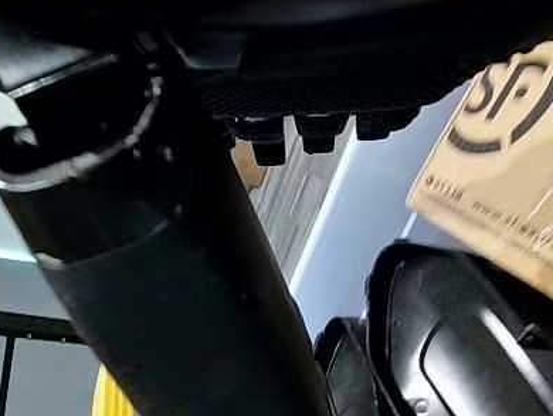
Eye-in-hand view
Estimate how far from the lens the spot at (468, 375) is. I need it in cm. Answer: 25.4 centimeters
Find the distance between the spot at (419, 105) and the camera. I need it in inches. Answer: 2.9 inches
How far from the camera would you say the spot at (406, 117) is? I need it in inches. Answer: 4.0 inches
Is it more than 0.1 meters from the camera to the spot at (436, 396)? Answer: Yes
